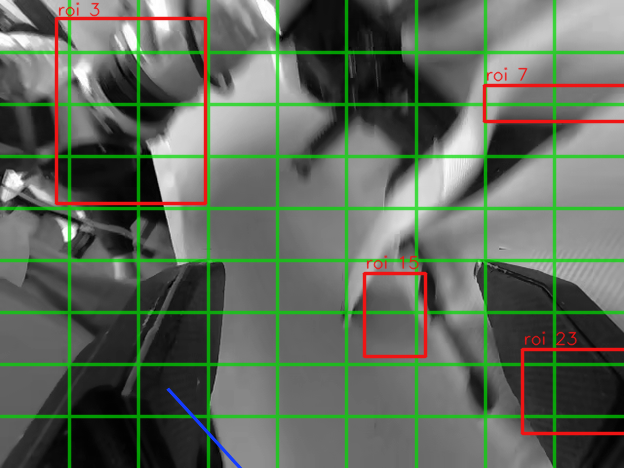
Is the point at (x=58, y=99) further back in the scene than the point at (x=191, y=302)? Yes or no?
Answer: yes
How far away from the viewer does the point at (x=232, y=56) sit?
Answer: roughly 24.2 cm
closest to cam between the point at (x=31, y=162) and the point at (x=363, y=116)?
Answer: the point at (x=363, y=116)
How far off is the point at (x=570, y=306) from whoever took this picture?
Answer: roughly 6.9 cm
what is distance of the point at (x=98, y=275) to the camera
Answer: roughly 89.5 cm
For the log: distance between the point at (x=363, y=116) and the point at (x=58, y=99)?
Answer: roughly 23.7 cm
